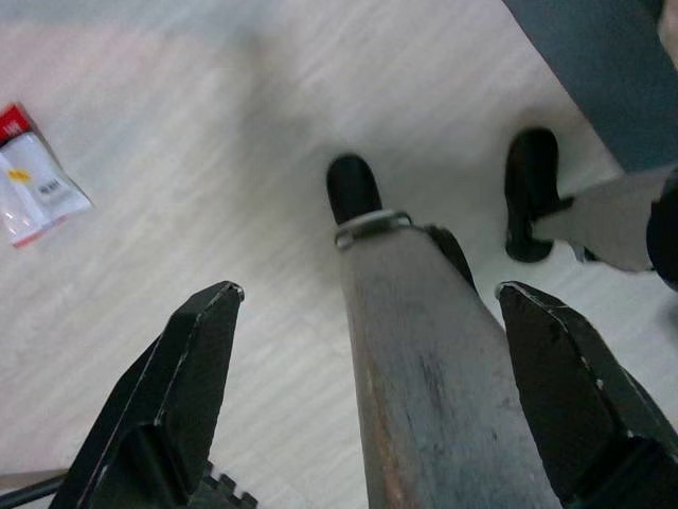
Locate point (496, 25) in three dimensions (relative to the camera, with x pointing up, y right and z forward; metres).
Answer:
(0.292, 0.197, 0.554)

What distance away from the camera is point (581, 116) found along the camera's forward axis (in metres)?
0.58

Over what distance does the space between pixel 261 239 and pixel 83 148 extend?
26.4 centimetres

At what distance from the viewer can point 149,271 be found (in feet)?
2.01

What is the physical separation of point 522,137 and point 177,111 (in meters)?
0.46

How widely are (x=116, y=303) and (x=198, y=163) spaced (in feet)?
0.79

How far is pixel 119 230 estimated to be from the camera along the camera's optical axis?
1.961 ft

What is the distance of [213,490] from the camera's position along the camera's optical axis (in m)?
0.70

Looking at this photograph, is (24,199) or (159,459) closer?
(159,459)

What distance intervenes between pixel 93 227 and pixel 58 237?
0.173ft

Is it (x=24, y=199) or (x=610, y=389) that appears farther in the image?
(x=24, y=199)

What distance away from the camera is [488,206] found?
61.1 cm

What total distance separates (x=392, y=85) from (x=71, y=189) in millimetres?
451

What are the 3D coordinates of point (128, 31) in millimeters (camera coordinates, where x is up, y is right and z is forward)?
(282, -274, 547)

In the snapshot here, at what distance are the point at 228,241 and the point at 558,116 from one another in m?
0.48

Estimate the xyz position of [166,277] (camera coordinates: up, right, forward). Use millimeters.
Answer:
(-35, -252, 616)

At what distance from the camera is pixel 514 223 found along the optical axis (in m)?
0.59

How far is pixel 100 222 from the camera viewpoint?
1.949 feet

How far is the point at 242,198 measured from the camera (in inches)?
23.35

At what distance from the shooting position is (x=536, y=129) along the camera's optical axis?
22.43 inches

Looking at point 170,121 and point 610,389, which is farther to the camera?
point 170,121
